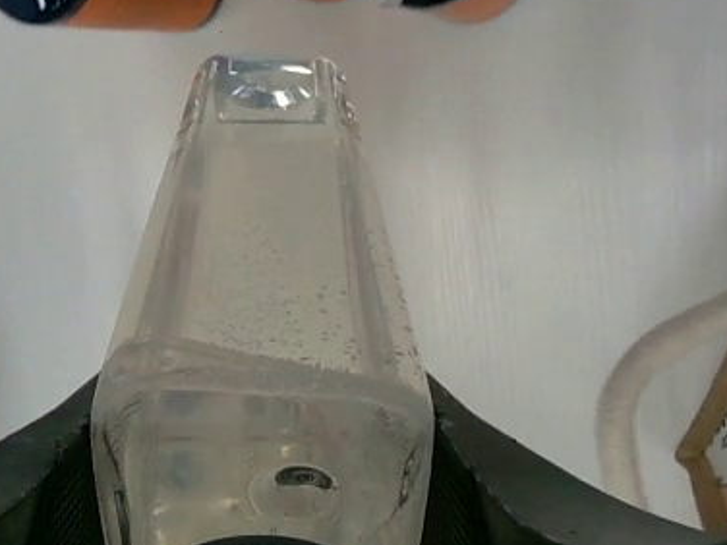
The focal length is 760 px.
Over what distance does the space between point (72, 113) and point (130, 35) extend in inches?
2.48

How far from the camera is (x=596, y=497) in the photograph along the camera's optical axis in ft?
0.278

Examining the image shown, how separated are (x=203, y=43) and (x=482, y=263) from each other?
197 millimetres

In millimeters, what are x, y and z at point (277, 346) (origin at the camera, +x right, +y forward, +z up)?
(-12, 104, -10)

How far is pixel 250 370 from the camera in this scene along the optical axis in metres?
0.100

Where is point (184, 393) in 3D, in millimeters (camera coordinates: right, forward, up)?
(-23, 96, -16)

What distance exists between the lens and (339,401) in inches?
3.87

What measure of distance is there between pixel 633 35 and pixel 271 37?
0.181m

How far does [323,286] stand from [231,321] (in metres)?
0.017

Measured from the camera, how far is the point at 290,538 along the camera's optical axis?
92 millimetres

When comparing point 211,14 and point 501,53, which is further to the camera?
point 211,14

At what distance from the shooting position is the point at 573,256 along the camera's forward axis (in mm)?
402

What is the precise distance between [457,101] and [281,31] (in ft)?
0.335

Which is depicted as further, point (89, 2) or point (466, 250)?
point (466, 250)

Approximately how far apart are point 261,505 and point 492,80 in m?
0.324

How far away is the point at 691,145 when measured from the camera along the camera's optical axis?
0.374 m

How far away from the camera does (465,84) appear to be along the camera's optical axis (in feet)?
1.277

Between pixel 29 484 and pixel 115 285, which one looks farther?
pixel 115 285

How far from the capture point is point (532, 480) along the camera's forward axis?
3.47 inches

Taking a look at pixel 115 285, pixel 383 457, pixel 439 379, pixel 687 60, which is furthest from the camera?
pixel 115 285

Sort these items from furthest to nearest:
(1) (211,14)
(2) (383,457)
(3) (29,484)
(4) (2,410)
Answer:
1. (4) (2,410)
2. (1) (211,14)
3. (2) (383,457)
4. (3) (29,484)

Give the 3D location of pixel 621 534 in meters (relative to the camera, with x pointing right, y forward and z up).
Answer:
(0.022, 0.068, -0.023)

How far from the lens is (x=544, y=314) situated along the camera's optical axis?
414 millimetres
